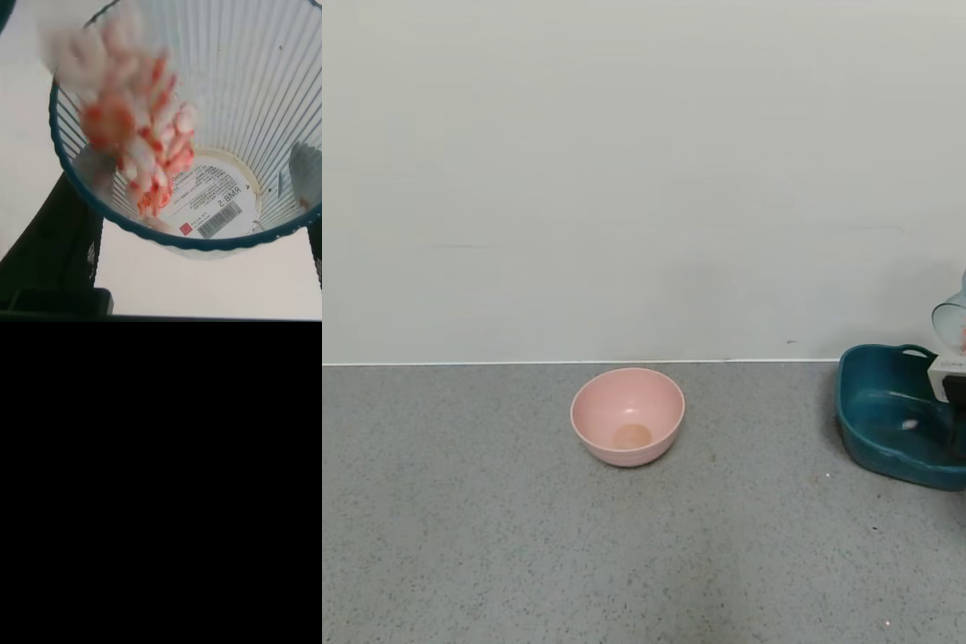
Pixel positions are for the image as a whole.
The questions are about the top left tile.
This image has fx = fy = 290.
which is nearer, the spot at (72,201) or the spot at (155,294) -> The spot at (72,201) is the nearer one.
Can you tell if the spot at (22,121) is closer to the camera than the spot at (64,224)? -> no
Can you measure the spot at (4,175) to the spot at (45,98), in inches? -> Around 8.7 inches, point to point.
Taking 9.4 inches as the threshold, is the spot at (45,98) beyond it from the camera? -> yes
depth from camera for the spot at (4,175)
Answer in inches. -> Somewhere near 20.5 inches.
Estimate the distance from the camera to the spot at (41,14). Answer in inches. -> Roughly 11.7 inches from the viewpoint.
